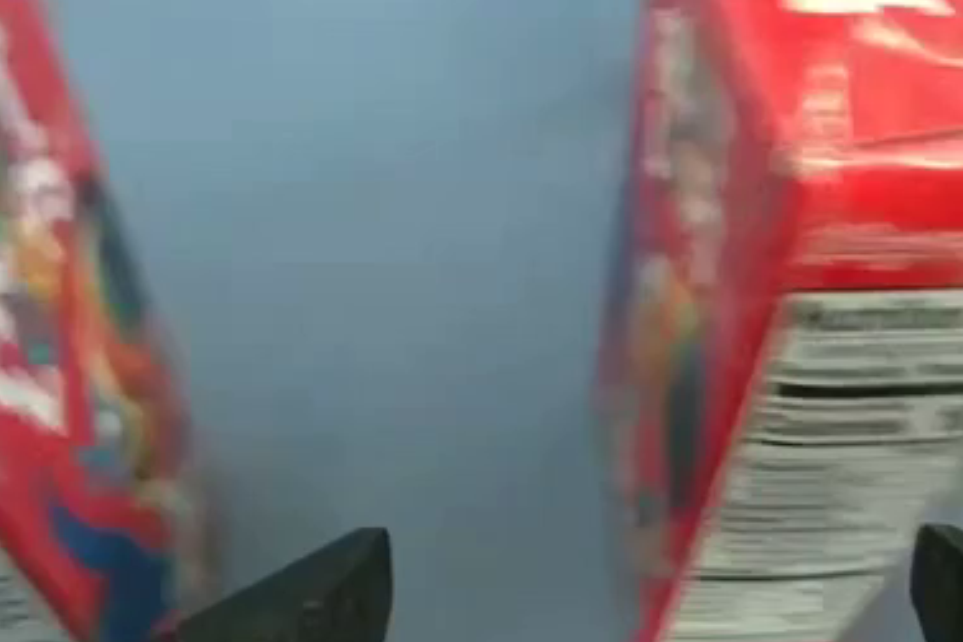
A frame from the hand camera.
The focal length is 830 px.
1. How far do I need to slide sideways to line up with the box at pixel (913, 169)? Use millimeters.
That's 17 mm right.
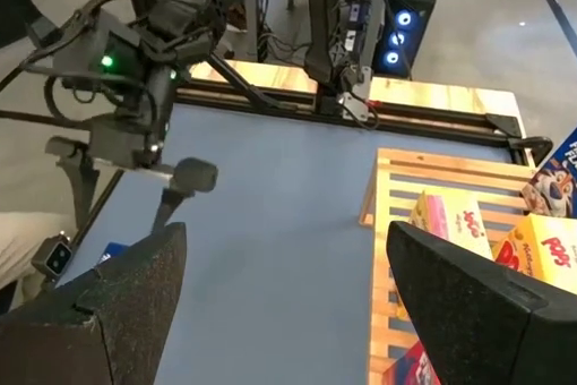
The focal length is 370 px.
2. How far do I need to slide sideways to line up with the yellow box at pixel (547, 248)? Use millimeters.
That's 202 mm right.
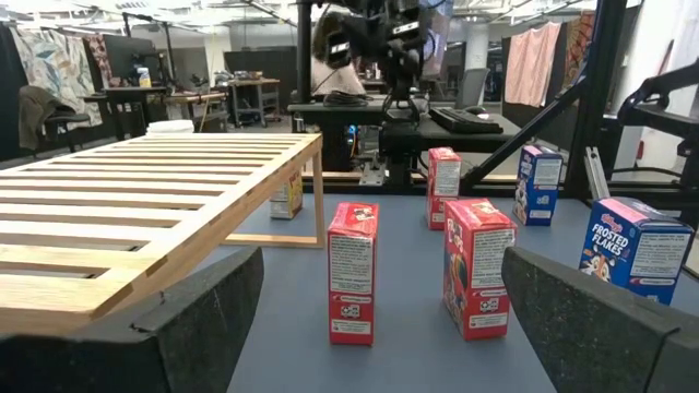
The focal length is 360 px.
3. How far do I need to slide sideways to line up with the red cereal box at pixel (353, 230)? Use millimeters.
That's 10 mm left.
